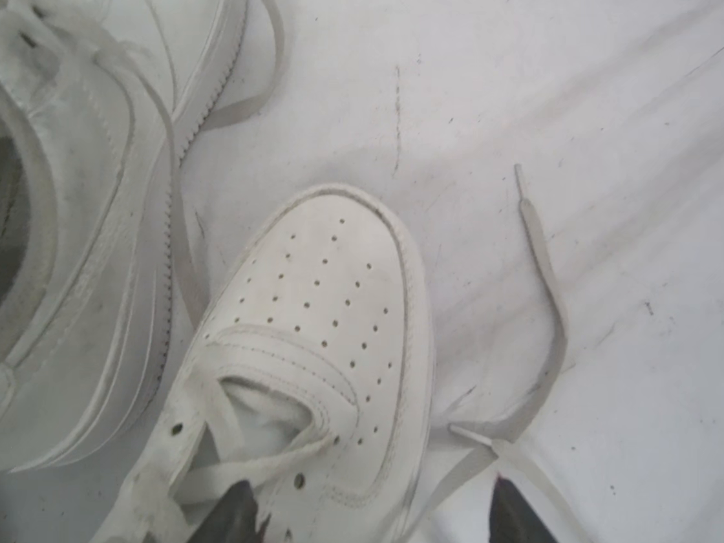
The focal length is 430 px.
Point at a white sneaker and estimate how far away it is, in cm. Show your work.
Position in the image: (297, 401)
Edge pixels: (165, 401), (398, 535)
Apparent size = √((398 - 165)² + (535 - 401)²) = 269 px
Real size ≈ 9.3 cm
Depth = focal length × real size / apparent size = 430 × 9.3 / 269 = 14.9 cm
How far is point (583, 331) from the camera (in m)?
0.20
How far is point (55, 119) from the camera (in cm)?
12.9
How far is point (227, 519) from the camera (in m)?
0.08
